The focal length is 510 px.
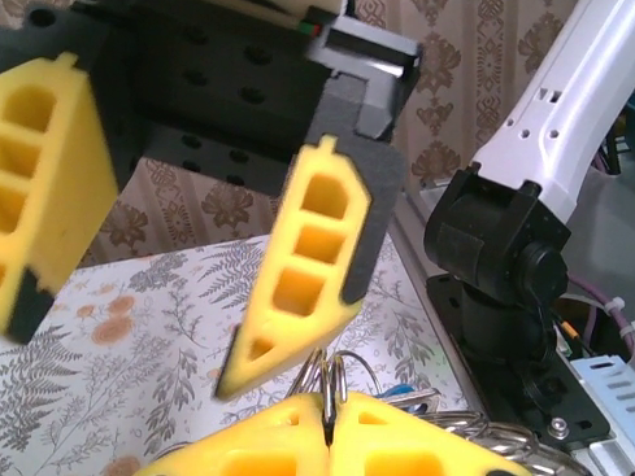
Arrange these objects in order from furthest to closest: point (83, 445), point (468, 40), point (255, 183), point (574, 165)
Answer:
point (468, 40), point (83, 445), point (574, 165), point (255, 183)

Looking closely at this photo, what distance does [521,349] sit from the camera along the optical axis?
37.7cm

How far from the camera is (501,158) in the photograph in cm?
33.5

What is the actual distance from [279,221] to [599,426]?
1.060 ft

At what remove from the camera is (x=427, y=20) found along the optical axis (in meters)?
0.579

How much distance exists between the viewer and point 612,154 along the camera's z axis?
24.77 inches

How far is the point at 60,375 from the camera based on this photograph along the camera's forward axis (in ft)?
1.526

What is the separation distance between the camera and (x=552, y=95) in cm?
32.7

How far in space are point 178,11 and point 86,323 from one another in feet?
1.557

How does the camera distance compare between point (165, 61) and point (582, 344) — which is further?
point (582, 344)

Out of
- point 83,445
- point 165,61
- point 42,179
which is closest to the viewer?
point 42,179

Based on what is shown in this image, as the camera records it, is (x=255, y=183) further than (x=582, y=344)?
No

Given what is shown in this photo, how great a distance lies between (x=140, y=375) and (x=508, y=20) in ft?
1.823

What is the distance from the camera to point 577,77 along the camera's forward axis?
0.318 metres

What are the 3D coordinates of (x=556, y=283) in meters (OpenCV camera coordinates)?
(0.158, 0.030, 0.332)

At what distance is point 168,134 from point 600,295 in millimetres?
411

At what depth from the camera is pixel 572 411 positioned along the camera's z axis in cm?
34.7

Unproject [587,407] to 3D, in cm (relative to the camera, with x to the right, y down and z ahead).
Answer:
(18.7, 11.8, 34.8)

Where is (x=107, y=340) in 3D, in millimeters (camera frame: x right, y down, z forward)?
(-207, 101, 498)

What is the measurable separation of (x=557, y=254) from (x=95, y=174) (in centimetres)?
28.2

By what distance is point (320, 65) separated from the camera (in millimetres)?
127

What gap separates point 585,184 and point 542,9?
8.55 inches

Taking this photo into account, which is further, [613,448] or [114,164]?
[613,448]
